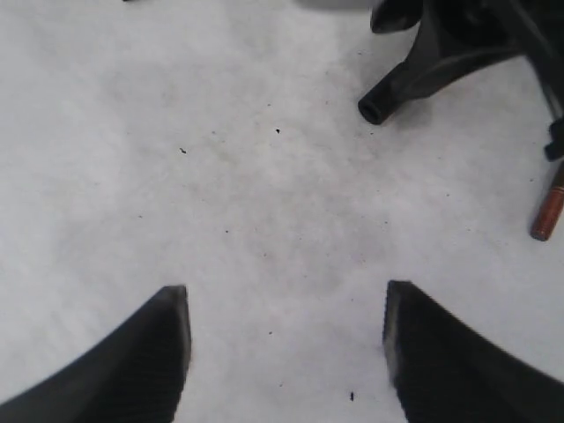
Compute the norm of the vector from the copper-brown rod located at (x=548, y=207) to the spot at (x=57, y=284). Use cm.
25.3 cm
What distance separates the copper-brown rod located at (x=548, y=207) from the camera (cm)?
23.0 cm
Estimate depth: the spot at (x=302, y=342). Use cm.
21.4 cm
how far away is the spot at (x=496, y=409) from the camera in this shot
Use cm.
6.2 cm
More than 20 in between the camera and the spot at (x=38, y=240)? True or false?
False
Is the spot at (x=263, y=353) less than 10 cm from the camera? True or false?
False
